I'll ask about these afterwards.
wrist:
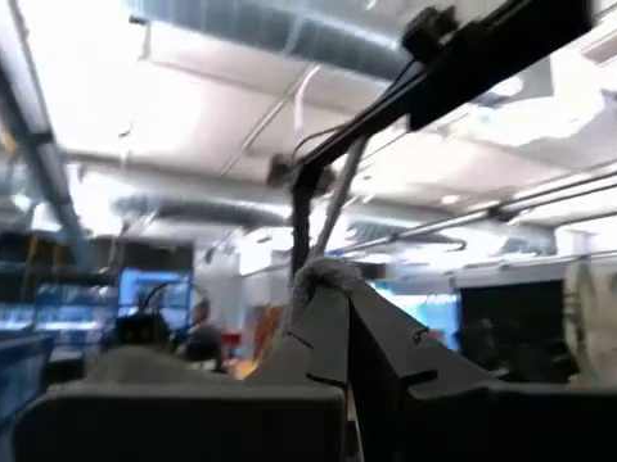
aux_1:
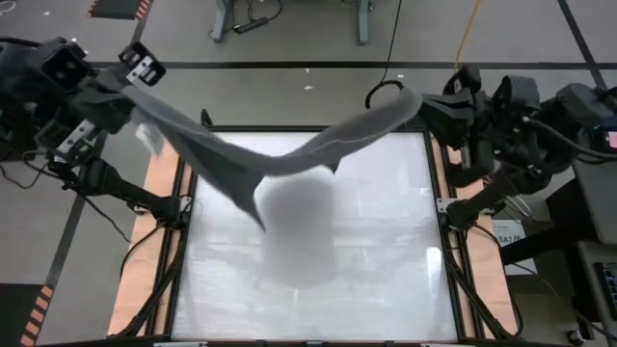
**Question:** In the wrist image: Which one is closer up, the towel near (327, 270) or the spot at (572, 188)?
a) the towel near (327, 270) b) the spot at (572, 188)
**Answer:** a

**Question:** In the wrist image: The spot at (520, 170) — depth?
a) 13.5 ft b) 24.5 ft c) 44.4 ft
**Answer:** a

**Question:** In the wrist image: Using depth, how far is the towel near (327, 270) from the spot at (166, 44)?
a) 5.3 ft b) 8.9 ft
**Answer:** b

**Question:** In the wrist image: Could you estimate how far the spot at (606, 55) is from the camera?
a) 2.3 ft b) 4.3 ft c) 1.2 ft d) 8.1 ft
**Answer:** d

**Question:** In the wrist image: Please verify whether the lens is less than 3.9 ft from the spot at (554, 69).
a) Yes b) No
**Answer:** b

